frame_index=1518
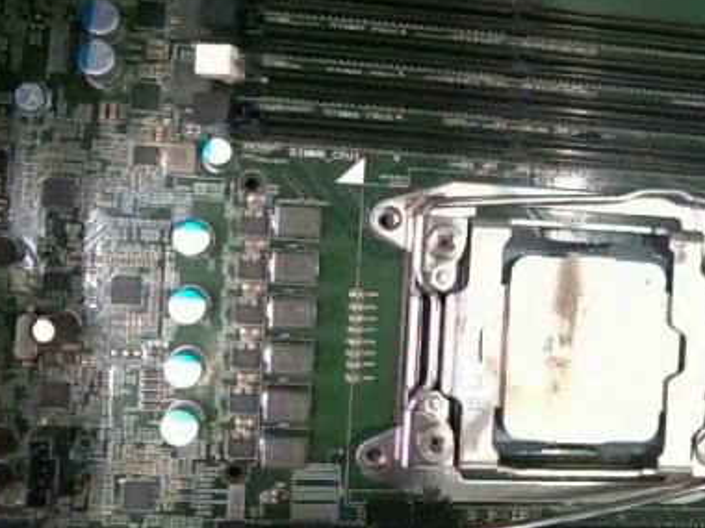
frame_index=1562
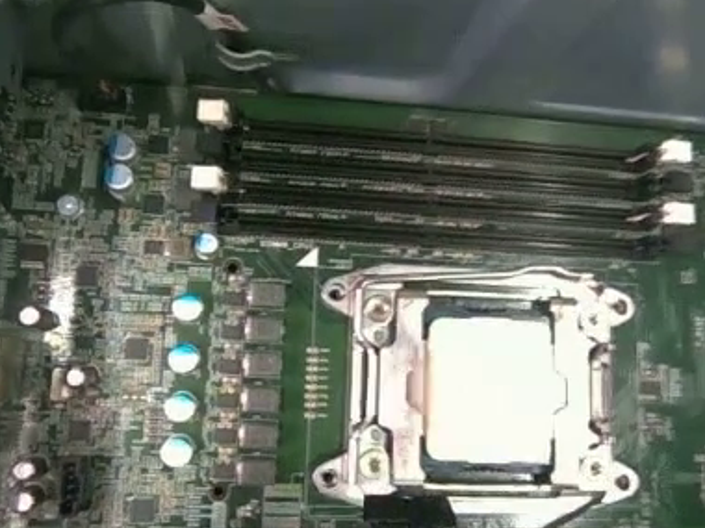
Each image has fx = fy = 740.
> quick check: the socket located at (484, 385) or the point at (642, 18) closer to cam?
point at (642, 18)
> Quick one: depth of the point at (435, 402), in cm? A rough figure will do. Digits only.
22
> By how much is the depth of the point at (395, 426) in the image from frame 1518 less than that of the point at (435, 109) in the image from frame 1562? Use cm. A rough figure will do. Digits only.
7
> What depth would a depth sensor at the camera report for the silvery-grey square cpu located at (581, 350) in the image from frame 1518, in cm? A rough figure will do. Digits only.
17
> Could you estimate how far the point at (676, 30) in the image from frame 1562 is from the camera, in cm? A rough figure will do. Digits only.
19
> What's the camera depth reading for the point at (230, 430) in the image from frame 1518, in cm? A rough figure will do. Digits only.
17
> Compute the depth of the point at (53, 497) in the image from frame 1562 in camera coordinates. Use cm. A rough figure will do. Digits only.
21
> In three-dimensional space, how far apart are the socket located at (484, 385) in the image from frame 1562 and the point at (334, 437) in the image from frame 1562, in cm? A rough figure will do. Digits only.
5
